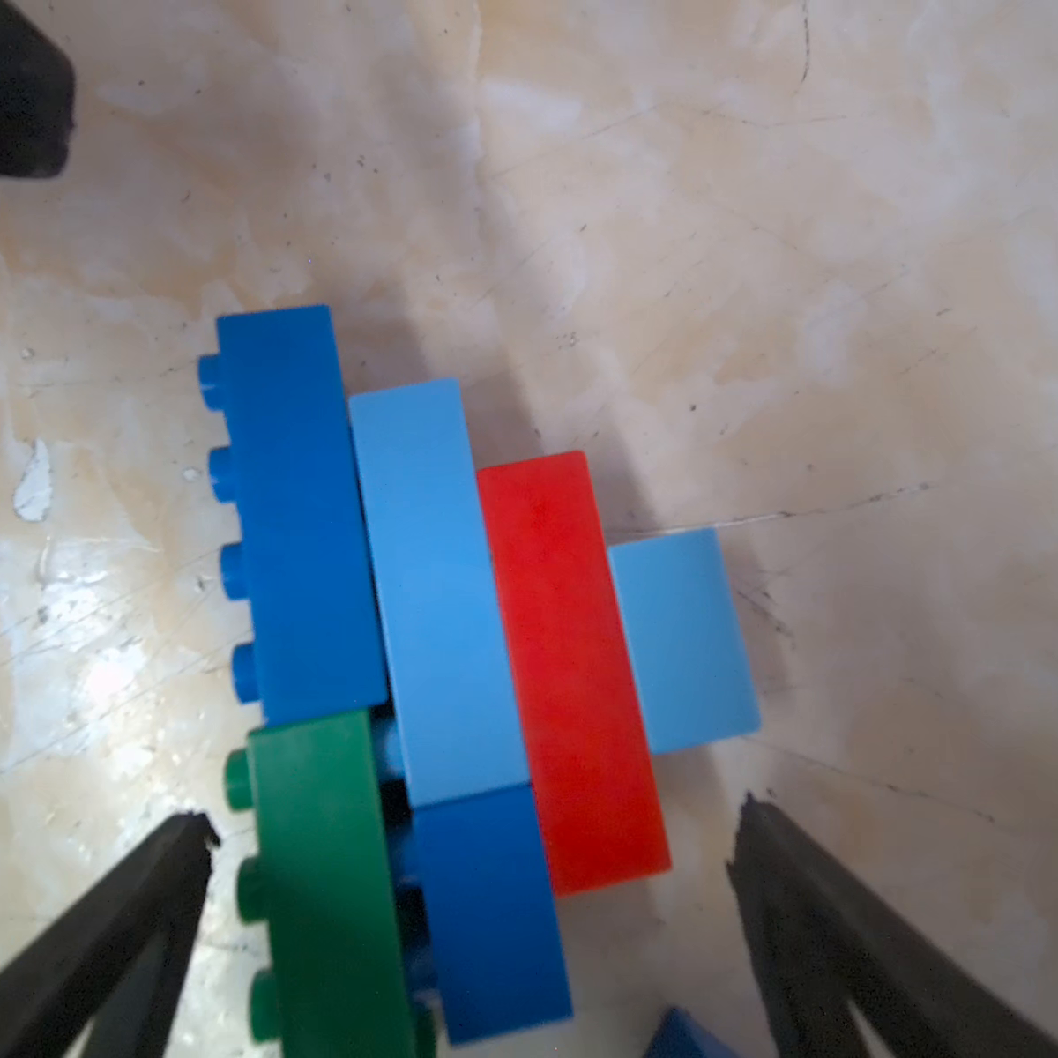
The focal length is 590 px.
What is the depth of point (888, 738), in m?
0.127
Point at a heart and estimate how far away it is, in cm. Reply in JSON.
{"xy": [438, 596], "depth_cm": 9.9}
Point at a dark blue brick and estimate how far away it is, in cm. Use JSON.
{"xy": [290, 512], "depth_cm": 10.0}
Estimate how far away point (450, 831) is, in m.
0.094
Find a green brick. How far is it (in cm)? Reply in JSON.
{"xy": [328, 871], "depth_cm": 9.1}
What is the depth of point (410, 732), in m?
0.095
